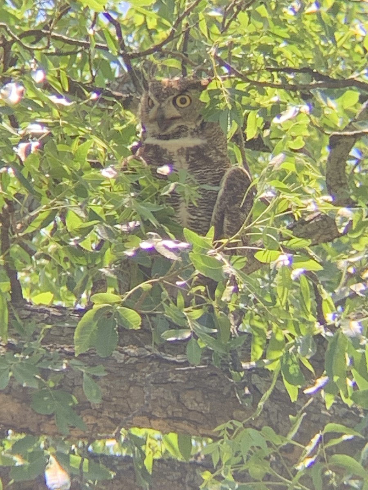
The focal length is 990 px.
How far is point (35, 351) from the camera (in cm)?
134.1
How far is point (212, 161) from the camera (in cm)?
178.5
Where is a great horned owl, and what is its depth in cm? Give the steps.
Pixel: (193, 156)
Edges: (154, 79), (232, 235)
Size in the image = sqrt((232 - 154)**2 + (235 - 79)**2) = 174 px
Physical size ~ 31.0 cm
Distance from the camera = focal length * physical size / size in the image = 990 * 31.0 / 174 = 176.4 cm
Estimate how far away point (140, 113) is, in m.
1.76
